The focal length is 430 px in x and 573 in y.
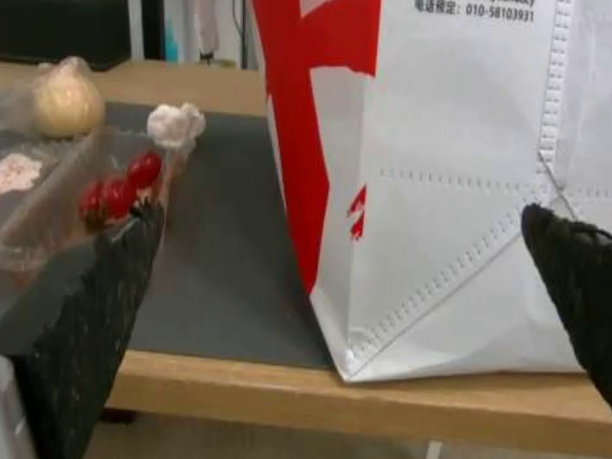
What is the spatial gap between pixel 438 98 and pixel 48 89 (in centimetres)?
43.7

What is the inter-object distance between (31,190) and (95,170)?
0.060 m

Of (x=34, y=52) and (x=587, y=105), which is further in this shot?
(x=34, y=52)

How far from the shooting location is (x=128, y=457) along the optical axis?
1.140 meters

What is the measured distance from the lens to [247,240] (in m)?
0.359

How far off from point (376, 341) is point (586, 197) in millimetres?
132

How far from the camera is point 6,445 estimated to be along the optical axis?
6.2 cm

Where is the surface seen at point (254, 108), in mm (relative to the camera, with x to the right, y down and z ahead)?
(-76, -135, 632)

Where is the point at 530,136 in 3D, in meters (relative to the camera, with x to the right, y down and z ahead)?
(0.116, -0.036, 0.219)

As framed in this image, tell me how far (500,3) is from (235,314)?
209mm

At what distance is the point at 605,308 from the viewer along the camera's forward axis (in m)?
0.091

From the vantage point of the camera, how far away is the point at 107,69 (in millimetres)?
736

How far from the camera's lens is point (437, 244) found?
235mm

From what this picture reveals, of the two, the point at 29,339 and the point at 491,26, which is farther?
the point at 491,26

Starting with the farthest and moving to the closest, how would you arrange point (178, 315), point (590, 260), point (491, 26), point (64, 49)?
1. point (64, 49)
2. point (178, 315)
3. point (491, 26)
4. point (590, 260)

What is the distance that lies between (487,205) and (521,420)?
0.317 feet

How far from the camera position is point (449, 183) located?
224 mm

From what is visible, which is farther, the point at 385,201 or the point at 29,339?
the point at 385,201

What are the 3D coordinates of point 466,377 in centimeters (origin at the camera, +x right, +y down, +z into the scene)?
(9.8, 6.8, 26.2)

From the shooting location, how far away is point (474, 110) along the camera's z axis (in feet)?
0.699

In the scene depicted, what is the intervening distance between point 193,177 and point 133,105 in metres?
0.220

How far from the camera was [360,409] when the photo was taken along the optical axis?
0.809 ft

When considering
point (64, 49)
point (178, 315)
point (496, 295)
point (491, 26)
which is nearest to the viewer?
point (491, 26)
